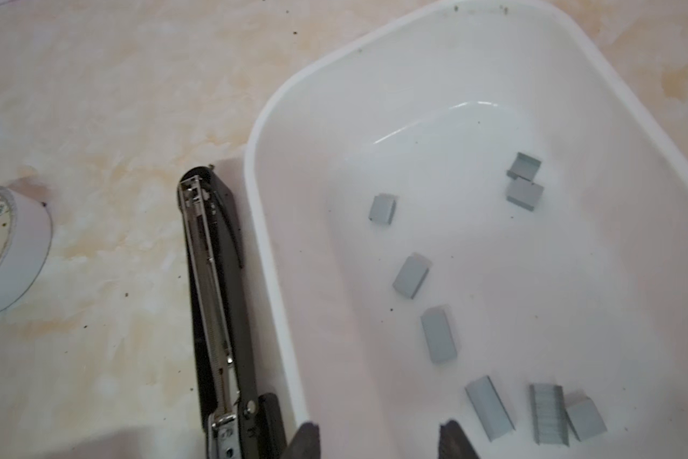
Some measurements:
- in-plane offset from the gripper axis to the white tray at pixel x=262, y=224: left 48 mm; up 19 mm
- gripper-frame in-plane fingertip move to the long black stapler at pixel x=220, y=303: left 83 mm; down 33 mm
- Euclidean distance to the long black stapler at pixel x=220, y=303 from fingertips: 134 mm
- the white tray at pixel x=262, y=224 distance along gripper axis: 84 mm
